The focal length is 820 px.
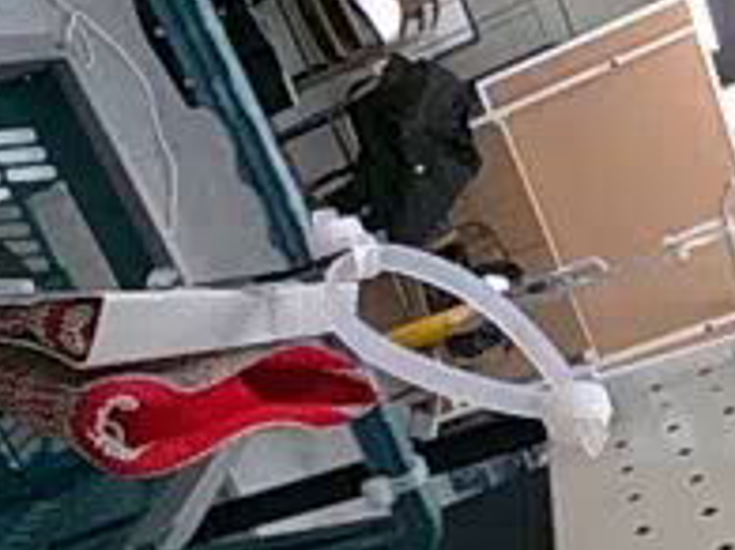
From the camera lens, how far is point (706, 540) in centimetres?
32.8

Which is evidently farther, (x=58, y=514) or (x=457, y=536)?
(x=457, y=536)

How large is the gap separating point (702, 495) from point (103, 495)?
0.877ft

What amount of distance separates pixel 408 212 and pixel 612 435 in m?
2.519

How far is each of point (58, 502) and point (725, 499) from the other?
30.2 cm

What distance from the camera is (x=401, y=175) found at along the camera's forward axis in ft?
9.503

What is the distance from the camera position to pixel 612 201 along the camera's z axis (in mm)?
3431

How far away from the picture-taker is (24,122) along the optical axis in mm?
369

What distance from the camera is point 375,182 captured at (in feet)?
9.659

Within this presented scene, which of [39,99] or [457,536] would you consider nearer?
[39,99]

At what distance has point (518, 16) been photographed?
13.242 ft

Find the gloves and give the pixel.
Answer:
[246,408]

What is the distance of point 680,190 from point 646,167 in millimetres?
171

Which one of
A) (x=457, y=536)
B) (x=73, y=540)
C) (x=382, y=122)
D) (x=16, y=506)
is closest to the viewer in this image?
(x=73, y=540)

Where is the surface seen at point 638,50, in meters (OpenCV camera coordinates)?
(1.084, -0.896, 3.321)

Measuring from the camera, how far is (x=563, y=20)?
13.222ft

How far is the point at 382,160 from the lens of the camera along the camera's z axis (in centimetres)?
293.0

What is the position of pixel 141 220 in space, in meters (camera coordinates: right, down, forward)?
(-0.104, -0.025, 0.377)
